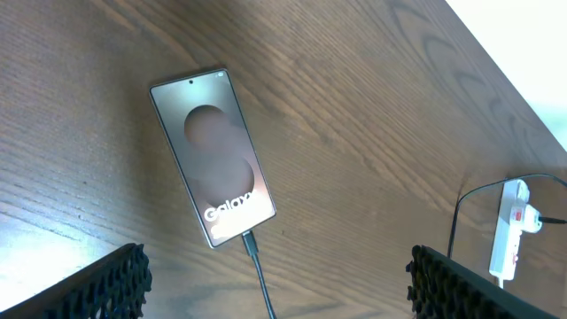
For a 20 cm opening, is the phone at (196,103) narrow enough?
yes
Before I go further, how long is the phone at (196,103)?
15.8 cm
How much distance separates the camera from the phone at (196,103)?
27.0 cm
